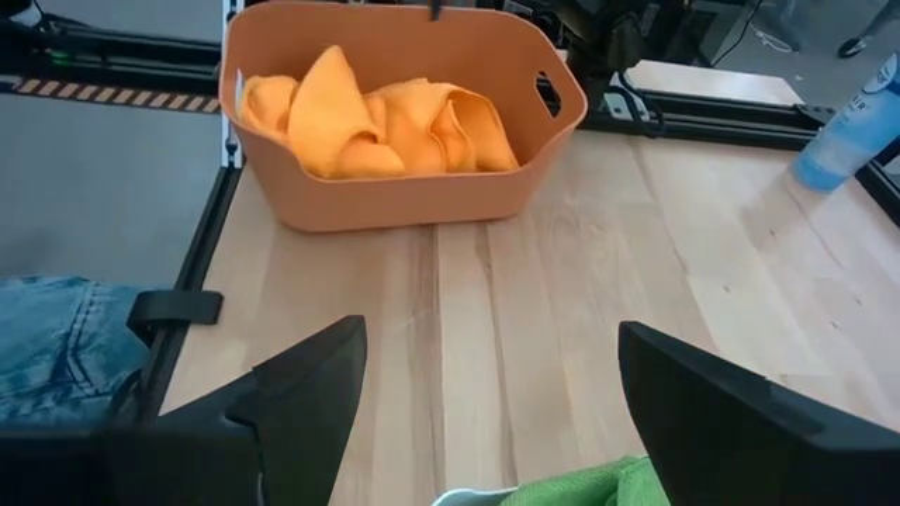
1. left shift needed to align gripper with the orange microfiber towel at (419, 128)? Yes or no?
yes
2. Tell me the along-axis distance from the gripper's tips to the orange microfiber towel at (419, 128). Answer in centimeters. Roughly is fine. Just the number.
28
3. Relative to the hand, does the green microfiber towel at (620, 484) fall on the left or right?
right
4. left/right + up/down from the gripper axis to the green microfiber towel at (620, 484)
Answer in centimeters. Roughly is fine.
right 7; down 13
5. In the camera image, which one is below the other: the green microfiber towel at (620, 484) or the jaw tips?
the green microfiber towel at (620, 484)
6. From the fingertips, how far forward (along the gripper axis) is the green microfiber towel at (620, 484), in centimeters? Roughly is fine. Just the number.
7
